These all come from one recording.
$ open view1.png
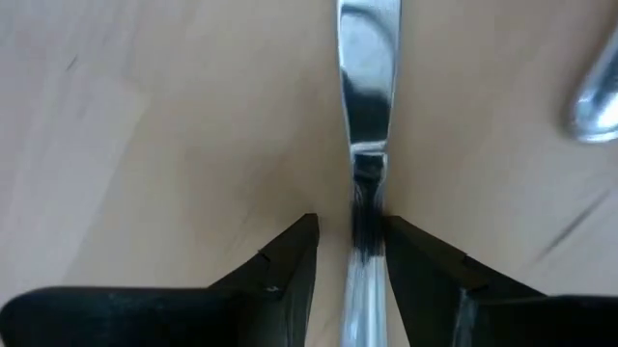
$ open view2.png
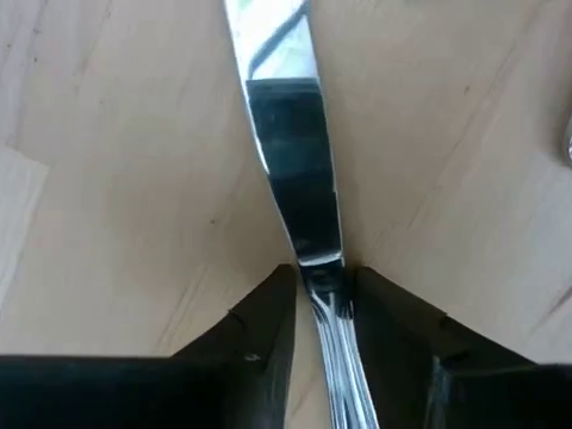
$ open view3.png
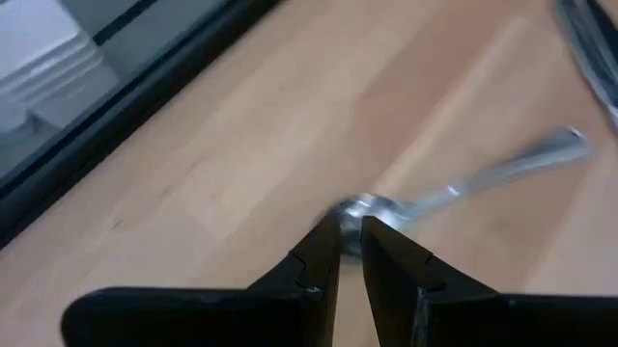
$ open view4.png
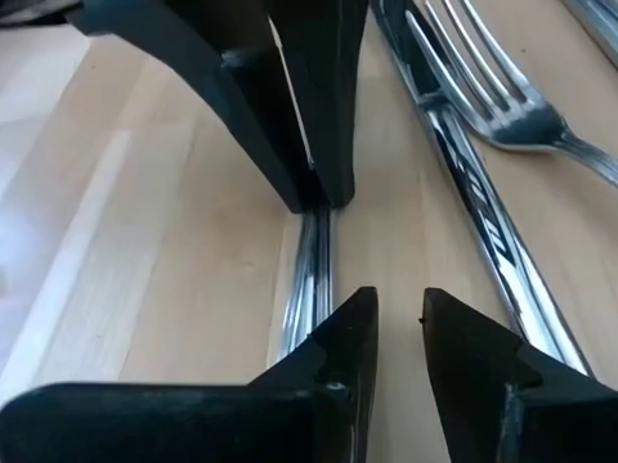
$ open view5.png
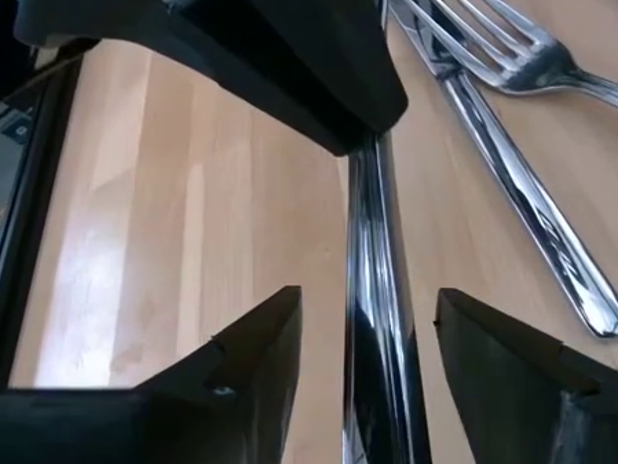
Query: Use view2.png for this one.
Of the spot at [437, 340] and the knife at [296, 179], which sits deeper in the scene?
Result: the knife at [296, 179]
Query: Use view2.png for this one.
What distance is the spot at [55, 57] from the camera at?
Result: roughly 0.092 meters
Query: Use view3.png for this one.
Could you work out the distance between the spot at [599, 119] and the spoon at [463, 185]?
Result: roughly 0.103 meters
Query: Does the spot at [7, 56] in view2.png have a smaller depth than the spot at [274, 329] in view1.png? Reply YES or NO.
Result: NO
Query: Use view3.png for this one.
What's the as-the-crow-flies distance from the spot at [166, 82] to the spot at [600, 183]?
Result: roughly 0.277 meters
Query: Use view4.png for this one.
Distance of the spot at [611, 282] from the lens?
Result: roughly 0.094 meters
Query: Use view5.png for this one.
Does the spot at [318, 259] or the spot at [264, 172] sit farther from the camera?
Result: the spot at [264, 172]
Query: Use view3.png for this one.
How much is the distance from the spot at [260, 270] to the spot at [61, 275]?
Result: roughly 0.112 meters
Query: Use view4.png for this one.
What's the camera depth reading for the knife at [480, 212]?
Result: roughly 0.112 meters
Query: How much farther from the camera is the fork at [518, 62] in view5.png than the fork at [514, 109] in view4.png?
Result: 0.035 meters
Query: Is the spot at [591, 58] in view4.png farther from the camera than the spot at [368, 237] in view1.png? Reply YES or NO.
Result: YES
